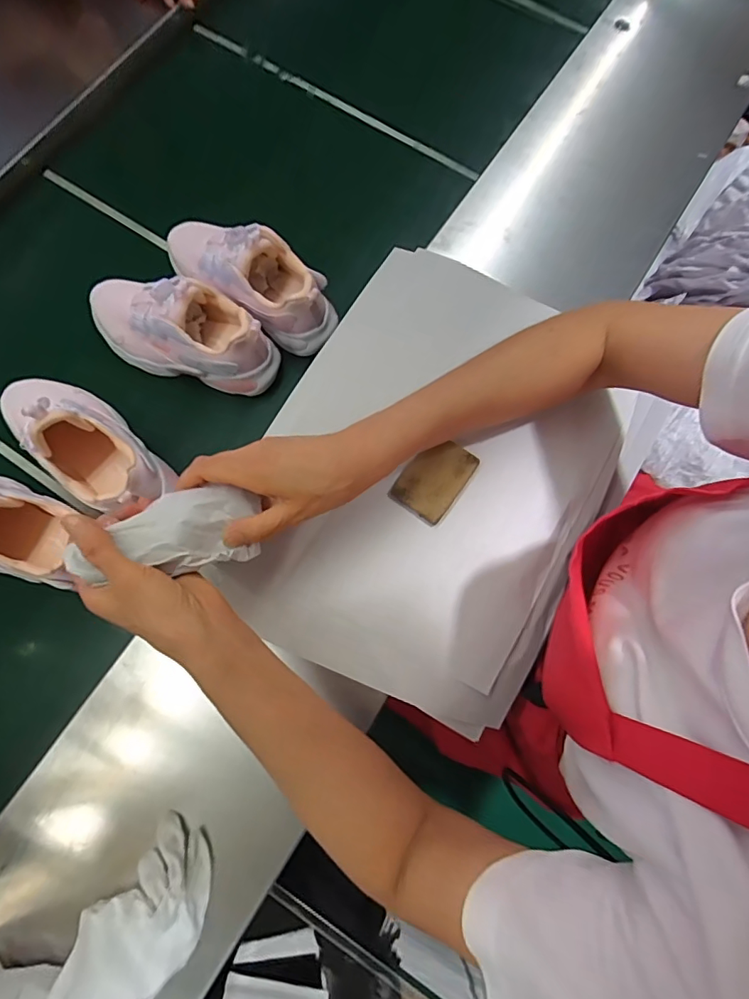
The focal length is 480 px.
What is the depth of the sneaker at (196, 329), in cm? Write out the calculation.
Edges: (90, 305), (280, 354)
Actual size across the view ≈ 21.5 cm
Size in pixels = sqrt((280 - 90)^2 + (354 - 305)^2) = 196 px
Depth = focal length * actual size / size in pixels = 480 * 21.5 / 196 = 52.7 cm
